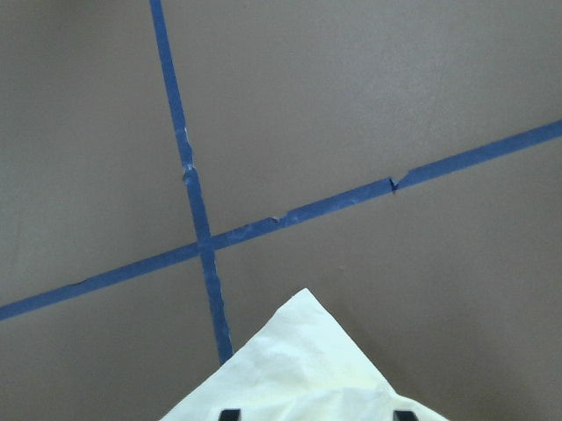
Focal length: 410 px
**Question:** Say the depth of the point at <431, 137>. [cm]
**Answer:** 25 cm

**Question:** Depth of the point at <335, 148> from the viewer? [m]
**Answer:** 0.27 m

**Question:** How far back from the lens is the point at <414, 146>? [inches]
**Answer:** 10 in

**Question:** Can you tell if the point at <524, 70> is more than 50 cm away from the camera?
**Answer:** no

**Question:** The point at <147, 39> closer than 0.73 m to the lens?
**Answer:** yes

